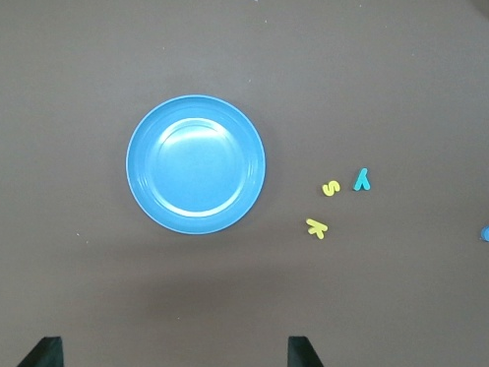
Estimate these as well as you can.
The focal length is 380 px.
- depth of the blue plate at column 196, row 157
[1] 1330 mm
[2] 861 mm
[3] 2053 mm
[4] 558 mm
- 4
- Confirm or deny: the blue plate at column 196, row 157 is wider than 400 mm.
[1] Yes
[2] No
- 2
